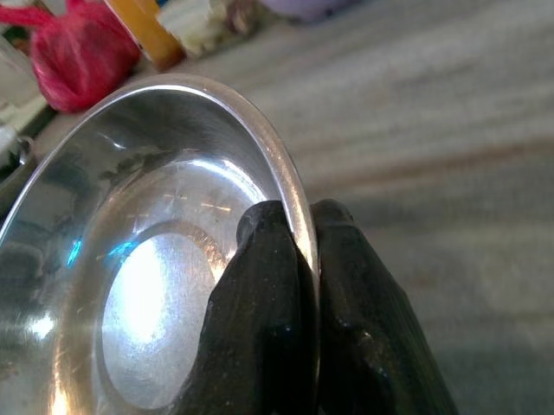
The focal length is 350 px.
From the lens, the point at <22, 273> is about 15.5 centimetres away.
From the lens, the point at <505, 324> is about 8.1 centimetres away.
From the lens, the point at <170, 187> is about 15.5 centimetres away.
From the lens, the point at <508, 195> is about 10.3 centimetres away.
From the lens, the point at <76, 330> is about 16.0 centimetres away.
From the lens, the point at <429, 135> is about 13.7 centimetres away.
